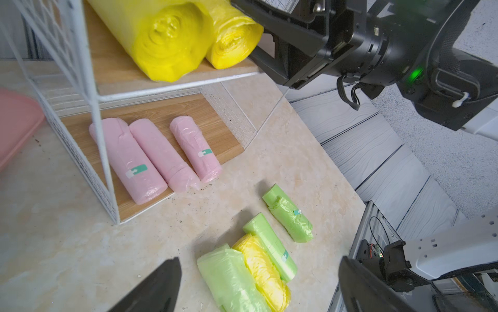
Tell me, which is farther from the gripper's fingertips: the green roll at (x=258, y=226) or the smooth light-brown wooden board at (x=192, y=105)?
The smooth light-brown wooden board
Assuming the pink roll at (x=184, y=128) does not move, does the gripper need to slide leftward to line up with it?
Yes
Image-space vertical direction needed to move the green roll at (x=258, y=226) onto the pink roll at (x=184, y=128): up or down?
Up
